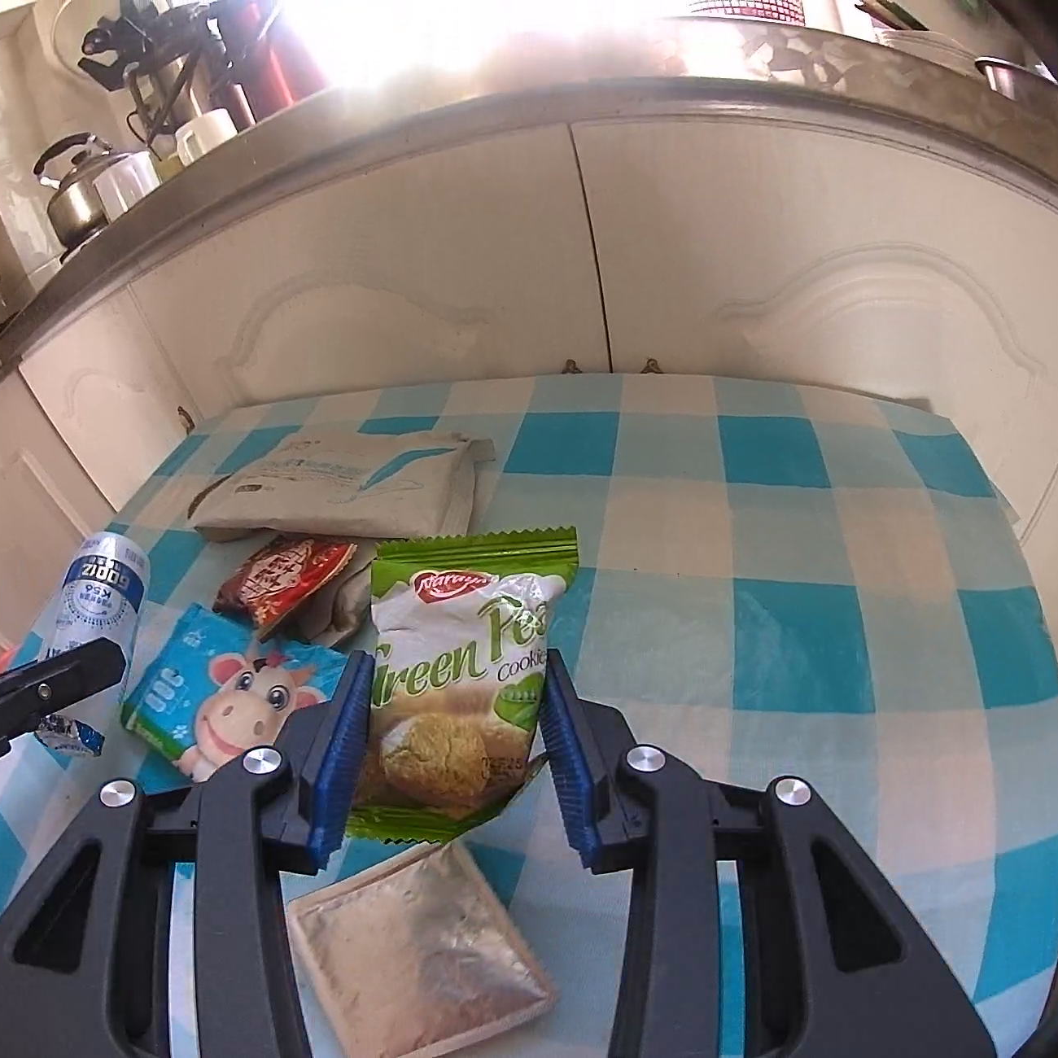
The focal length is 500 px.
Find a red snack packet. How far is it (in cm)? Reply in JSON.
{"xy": [288, 582], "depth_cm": 19.3}
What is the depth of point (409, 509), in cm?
19.7
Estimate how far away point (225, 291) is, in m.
0.337
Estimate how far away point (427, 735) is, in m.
0.100
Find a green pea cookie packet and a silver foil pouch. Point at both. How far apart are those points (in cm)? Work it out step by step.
Green pea cookie packet: at (467, 659), depth ~ 10.7 cm
Silver foil pouch: at (418, 953), depth ~ 10.2 cm
Gap in the image plane ~ 8.8 cm
Depth gap = 10.7 - 10.2 = 0.5 cm
Total distance = sqrt(gap in the image plane**2 + depth gap**2) = sqrt(8.8**2 + 0.5**2) = 8.8 cm
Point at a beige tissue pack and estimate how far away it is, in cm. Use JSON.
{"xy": [345, 488], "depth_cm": 22.5}
